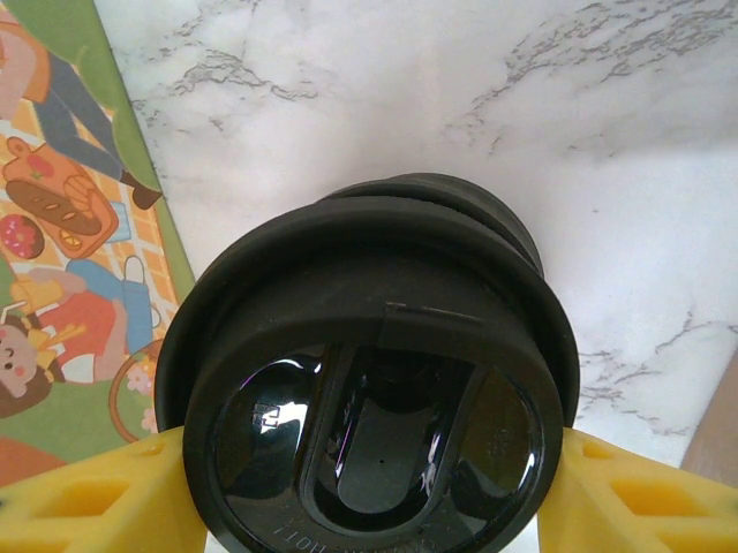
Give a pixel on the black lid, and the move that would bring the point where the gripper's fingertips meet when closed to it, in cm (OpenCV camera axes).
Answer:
(369, 380), offset (0.0, -1.9, -1.6)

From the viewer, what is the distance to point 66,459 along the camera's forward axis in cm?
14.6

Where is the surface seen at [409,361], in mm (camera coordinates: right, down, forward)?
(7, 14, 76)

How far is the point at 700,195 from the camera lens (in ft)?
0.459

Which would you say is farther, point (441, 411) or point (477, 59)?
point (477, 59)

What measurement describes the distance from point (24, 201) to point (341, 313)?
0.463 feet

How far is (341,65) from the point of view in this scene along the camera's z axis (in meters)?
0.164

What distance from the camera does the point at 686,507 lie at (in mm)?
68

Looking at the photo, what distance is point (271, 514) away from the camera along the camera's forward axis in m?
0.084

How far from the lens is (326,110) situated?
0.170m

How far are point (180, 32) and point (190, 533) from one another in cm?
18.0

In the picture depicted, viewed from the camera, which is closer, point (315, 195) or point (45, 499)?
point (45, 499)

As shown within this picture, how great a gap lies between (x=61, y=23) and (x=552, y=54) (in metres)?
0.182

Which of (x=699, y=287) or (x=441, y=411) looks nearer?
(x=441, y=411)

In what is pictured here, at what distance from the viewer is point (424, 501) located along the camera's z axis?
86 millimetres

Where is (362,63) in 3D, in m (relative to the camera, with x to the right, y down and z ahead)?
(-0.002, -0.077, 0.161)

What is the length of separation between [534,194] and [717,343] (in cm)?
7.9

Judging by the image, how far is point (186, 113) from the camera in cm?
19.0
